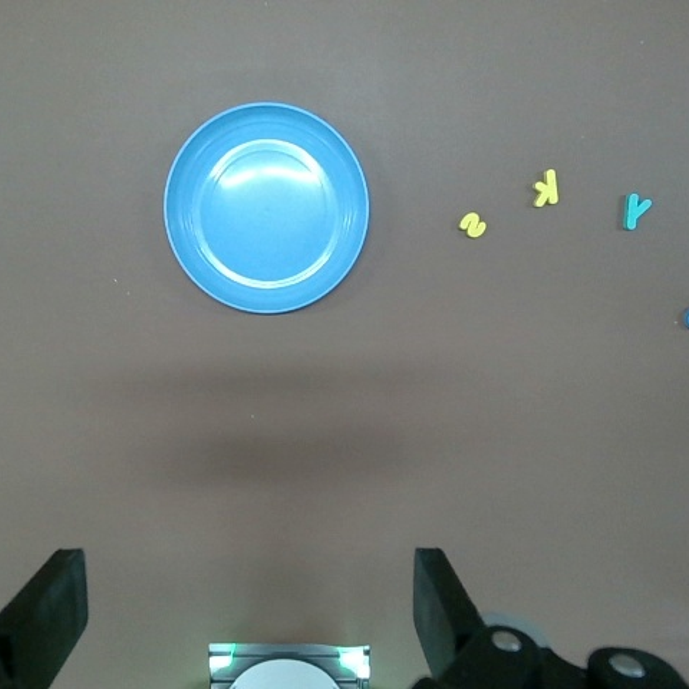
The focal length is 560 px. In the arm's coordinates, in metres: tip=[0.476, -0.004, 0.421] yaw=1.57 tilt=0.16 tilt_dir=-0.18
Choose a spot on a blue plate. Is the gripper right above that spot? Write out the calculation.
Blue plate: pixel (264, 190)
Spot straight below the gripper: (288, 310)
Gap right in the image ≈ -0.022 m
Gap up in the image ≈ 0.120 m
Image right, in the arm's axes = (cos(yaw), sin(yaw)) = (cos(1.57), sin(1.57)) = (0.001, 1.000)
Image up, in the arm's axes = (-sin(yaw), cos(yaw)) = (-1.000, 0.001)
Move = gap right · image right + gap up · image up = -0.022 · (0.001, 1.000) + 0.120 · (-1.000, 0.001) = (-0.120, -0.022) m
New position = tip + move = (0.476, -0.004) + (-0.120, -0.022) = (0.356, -0.026) m
Length of the move = √((-0.120)² + (-0.022)²) = 0.122 m
Lined up (within 0.02 m)? 0.122 ≥ 0.02, so no
